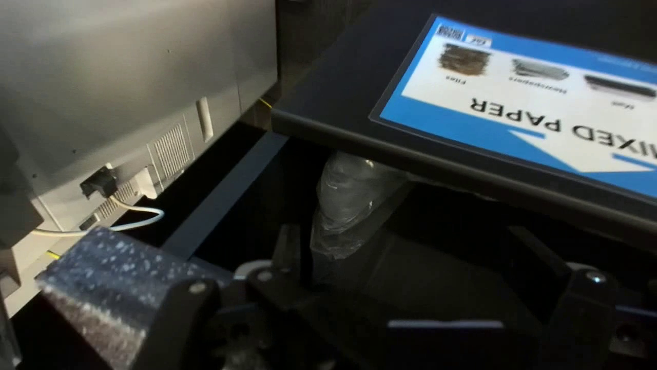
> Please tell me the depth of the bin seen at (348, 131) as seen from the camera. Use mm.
285
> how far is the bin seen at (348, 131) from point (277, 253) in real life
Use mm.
170
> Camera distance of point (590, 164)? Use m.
0.263
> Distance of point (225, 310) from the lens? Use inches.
4.2
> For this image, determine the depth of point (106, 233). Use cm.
18.3
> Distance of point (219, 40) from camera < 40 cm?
no
